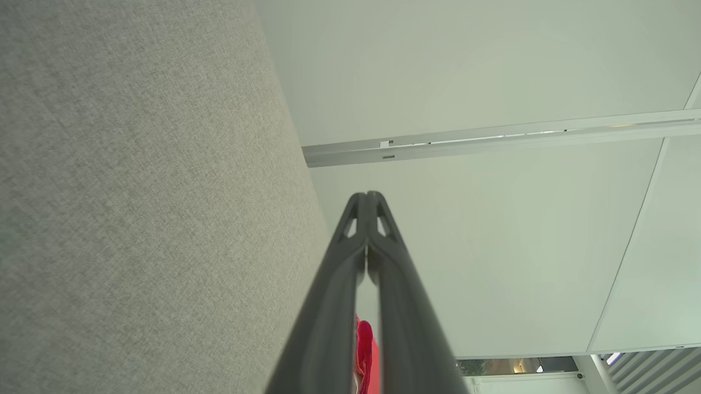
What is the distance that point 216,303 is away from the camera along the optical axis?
0.705 feet

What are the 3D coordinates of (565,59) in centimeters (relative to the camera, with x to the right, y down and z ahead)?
(44.8, -28.7, 55.3)

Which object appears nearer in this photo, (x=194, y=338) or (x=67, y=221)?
(x=67, y=221)

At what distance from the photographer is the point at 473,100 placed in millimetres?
643

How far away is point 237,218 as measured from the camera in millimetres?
247

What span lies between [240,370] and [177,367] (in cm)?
7.3

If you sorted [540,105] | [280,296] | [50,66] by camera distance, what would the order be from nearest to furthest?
[50,66] → [280,296] → [540,105]

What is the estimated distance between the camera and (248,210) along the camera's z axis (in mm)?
262

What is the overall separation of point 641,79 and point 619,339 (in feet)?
3.377

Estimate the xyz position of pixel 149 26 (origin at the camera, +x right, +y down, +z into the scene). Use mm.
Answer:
(-124, -105, 166)

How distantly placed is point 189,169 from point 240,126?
80 millimetres

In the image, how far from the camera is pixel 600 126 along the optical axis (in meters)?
0.613

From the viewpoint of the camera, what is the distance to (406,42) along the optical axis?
0.599m

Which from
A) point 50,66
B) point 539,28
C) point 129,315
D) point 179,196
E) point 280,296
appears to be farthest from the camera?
point 539,28

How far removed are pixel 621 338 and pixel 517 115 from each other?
105.8 centimetres

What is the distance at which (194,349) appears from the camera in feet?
0.633

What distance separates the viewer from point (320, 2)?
1.882 feet

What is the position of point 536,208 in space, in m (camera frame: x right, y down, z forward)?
(0.516, 0.032, 0.764)

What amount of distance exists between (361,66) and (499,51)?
11.79 inches

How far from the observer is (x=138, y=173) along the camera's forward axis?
159 mm

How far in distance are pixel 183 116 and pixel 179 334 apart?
0.144m

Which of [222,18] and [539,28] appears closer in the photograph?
[222,18]

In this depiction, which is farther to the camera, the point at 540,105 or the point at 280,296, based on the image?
the point at 540,105
